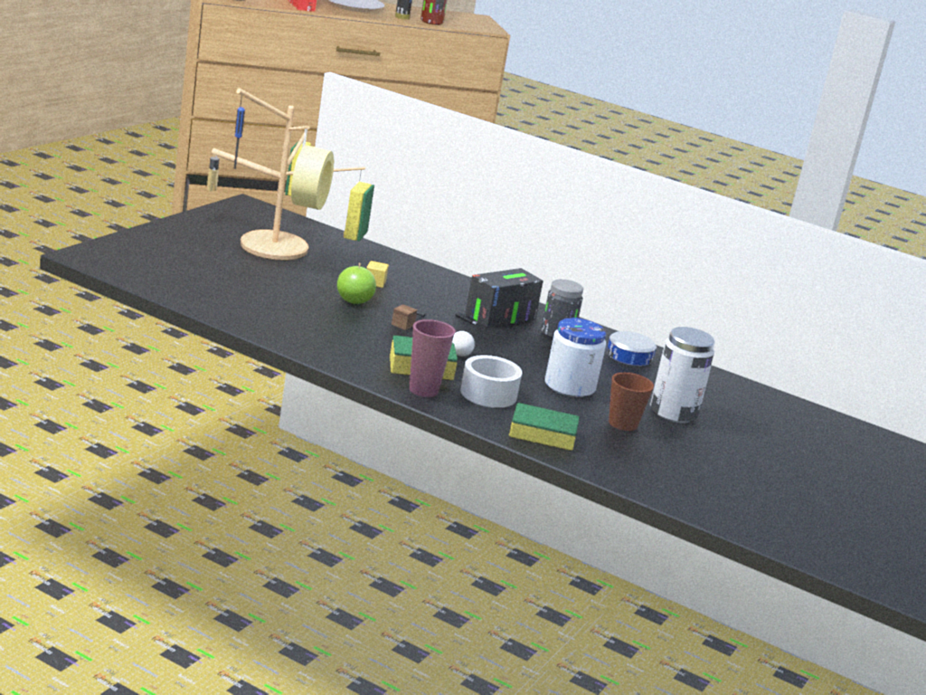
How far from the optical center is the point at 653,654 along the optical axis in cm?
302.4

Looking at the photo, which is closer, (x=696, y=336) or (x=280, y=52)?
(x=696, y=336)

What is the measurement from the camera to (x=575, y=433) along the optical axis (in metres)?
2.299

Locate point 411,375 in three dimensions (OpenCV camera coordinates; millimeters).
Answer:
(-84, 45, 2401)

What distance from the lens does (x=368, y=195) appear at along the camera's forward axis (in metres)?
2.821

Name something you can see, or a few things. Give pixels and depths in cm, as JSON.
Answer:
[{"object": "battery", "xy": [212, 174], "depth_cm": 289.2}, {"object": "block", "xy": [378, 272], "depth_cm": 278.7}]

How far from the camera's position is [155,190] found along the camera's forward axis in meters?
5.065

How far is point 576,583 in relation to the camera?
322.4cm

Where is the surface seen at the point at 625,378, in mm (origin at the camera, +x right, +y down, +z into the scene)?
(265, 51, 2430)

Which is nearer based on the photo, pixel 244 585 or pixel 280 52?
pixel 244 585

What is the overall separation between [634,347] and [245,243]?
0.776 meters

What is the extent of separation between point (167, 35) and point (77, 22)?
0.493 metres

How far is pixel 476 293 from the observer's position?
271.5cm

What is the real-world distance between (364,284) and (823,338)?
2.978 feet

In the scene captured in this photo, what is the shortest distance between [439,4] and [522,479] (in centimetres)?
157.6

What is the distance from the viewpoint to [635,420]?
7.880ft

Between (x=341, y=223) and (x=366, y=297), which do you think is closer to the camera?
(x=366, y=297)

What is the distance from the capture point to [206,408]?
12.068 ft
